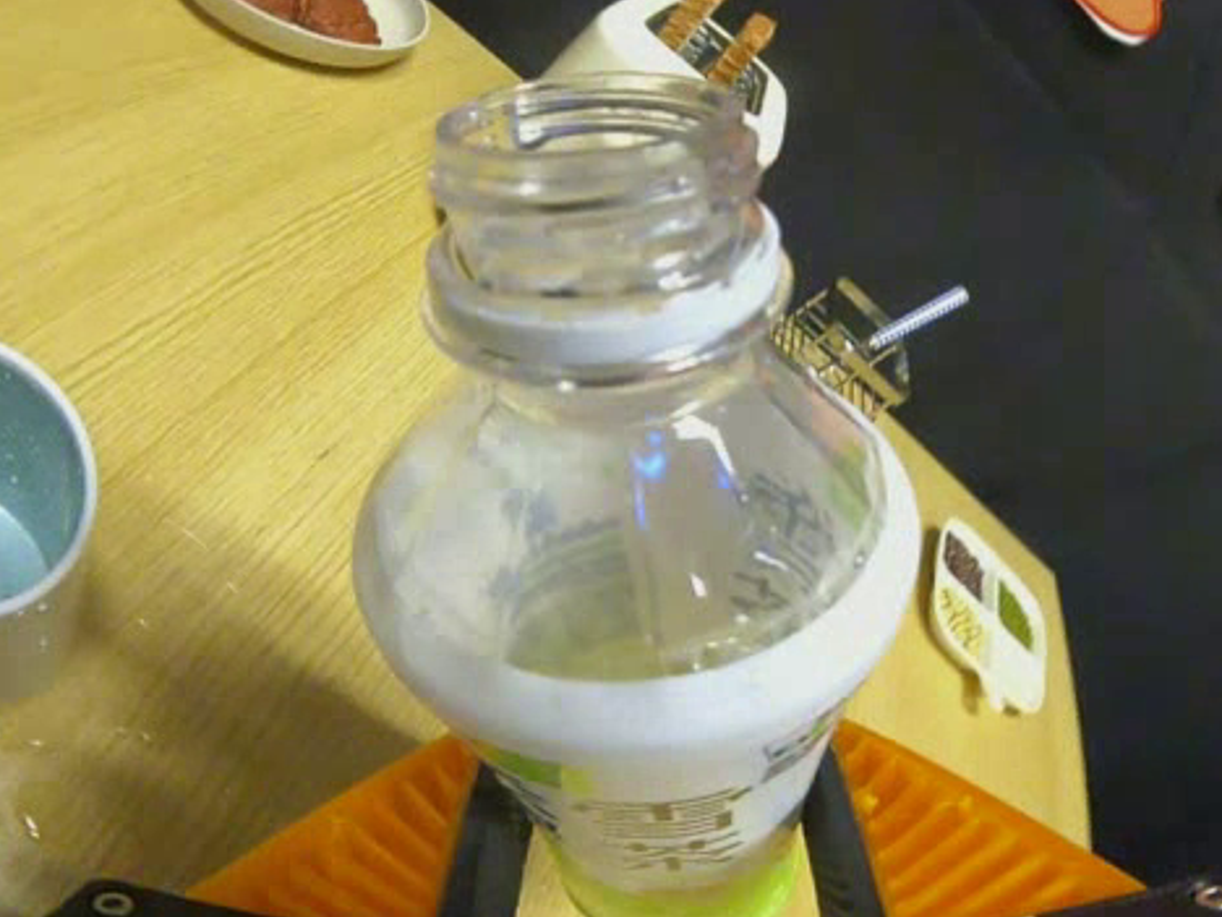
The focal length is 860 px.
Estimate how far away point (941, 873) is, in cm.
8.9
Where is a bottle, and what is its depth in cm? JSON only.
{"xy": [638, 529], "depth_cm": 7.7}
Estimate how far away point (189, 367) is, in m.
0.315
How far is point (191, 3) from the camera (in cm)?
44.1
